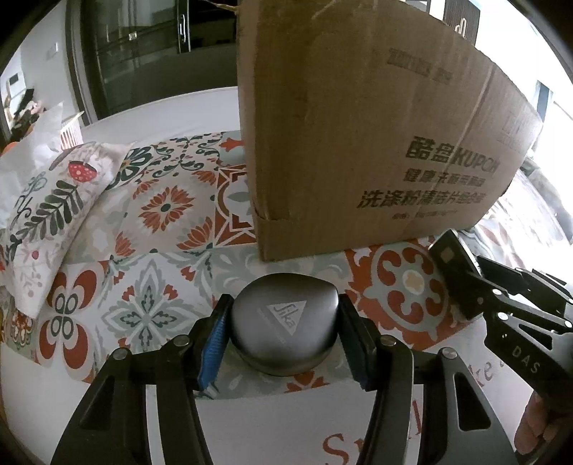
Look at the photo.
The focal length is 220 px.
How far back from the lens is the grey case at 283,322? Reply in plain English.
About 3.7 inches.

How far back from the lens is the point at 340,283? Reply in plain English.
About 5.4 inches.

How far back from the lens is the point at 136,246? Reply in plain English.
About 5.7 inches.

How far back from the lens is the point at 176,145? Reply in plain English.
About 9.3 inches.

